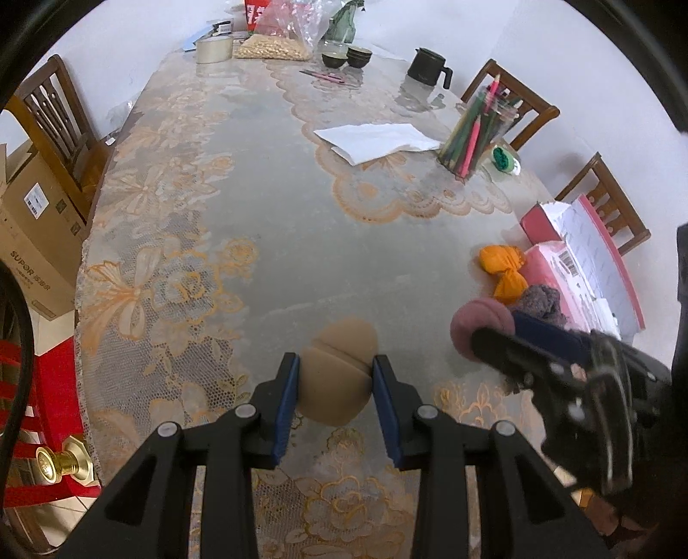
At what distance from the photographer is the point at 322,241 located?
0.712 ft

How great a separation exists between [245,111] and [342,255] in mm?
267

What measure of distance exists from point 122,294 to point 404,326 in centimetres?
22.6

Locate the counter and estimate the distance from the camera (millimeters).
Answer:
(275, 215), 219 millimeters

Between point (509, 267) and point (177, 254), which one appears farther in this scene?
point (509, 267)

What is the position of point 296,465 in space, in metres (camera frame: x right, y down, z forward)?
(-0.023, 0.110, 0.142)

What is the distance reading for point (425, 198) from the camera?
27.5 cm

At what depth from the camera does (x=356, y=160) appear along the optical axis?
0.263 m

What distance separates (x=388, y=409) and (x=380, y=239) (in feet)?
0.572

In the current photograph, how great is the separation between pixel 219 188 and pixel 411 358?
0.226 meters

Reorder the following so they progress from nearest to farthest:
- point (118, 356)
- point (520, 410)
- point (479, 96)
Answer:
point (118, 356) < point (520, 410) < point (479, 96)

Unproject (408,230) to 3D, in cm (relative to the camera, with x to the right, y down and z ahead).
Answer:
(7.4, -6.2, 24.6)

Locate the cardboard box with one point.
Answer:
(32, 241)

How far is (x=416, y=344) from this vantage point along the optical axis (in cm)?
19.6

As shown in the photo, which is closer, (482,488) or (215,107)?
(482,488)

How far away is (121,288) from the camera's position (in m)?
0.160

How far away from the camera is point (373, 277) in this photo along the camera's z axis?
21.3 cm

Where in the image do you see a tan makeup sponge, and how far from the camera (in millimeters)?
(337, 369), 110 millimeters

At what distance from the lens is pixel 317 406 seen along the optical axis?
0.112 meters

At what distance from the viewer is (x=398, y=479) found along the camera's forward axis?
0.487 feet
